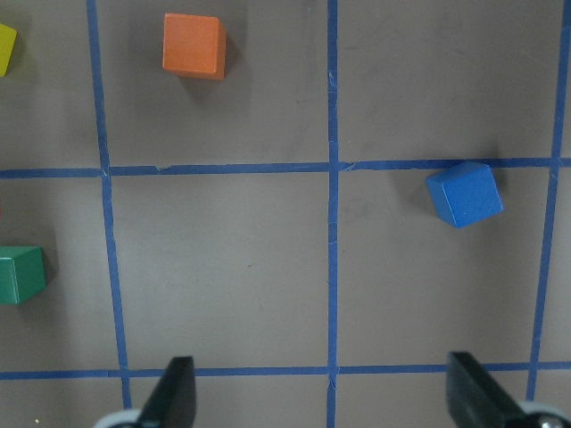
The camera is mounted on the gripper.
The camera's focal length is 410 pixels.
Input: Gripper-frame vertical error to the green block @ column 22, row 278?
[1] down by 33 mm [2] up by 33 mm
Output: [1] down by 33 mm
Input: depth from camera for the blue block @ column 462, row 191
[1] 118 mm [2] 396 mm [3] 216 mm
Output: [2] 396 mm
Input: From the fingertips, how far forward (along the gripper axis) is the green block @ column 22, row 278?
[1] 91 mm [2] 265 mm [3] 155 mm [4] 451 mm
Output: [2] 265 mm
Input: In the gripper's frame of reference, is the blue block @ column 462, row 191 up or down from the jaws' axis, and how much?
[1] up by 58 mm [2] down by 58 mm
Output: [1] up by 58 mm
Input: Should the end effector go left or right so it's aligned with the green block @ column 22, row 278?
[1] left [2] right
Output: [1] left
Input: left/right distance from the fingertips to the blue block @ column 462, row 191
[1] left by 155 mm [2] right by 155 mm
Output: [2] right by 155 mm
